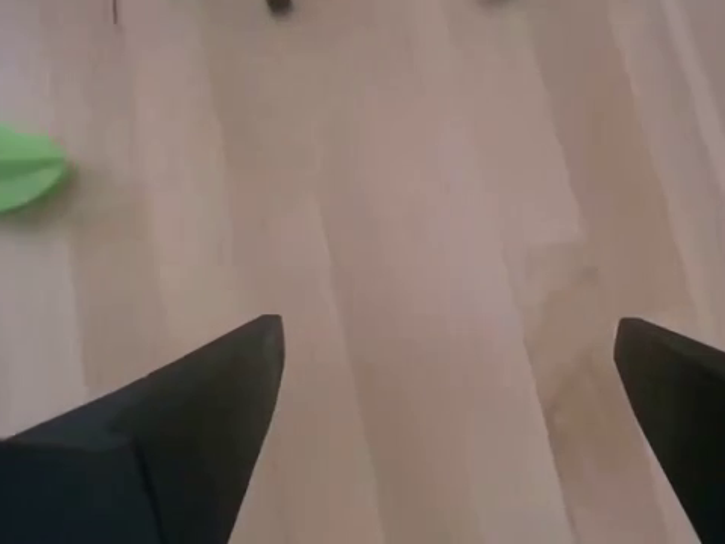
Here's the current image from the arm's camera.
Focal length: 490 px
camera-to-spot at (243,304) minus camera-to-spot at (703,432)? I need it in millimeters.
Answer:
approx. 197 mm
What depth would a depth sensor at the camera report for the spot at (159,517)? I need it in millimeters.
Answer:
approx. 72 mm
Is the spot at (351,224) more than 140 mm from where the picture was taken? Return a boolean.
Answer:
true
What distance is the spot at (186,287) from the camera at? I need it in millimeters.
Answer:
approx. 276 mm
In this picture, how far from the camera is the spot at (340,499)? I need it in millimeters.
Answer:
approx. 252 mm
